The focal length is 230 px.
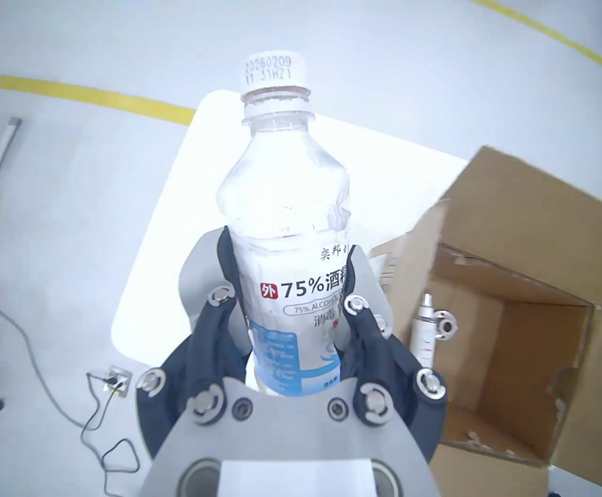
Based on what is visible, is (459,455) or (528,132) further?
(528,132)

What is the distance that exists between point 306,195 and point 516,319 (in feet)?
1.751

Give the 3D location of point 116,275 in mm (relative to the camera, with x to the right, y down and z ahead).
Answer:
(-838, 117, 1032)

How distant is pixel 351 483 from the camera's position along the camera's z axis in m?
0.043

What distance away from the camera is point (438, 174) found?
0.461 metres

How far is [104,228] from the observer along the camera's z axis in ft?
3.473

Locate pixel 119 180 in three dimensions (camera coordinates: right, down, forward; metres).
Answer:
(-0.876, -0.349, 1.090)

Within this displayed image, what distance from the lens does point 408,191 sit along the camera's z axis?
0.459m

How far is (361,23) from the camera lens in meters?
1.218

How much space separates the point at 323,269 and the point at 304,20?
68.57 inches

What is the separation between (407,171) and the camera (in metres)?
0.463

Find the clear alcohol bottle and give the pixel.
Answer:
(282, 198)

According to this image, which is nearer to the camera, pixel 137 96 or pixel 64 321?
pixel 64 321

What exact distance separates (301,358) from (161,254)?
0.429 metres

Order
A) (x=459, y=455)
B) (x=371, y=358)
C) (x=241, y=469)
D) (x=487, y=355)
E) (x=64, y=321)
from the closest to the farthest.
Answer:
(x=241, y=469) → (x=371, y=358) → (x=459, y=455) → (x=487, y=355) → (x=64, y=321)

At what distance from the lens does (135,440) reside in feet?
3.090

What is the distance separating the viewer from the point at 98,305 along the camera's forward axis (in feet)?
3.322

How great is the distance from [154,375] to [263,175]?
0.253ft
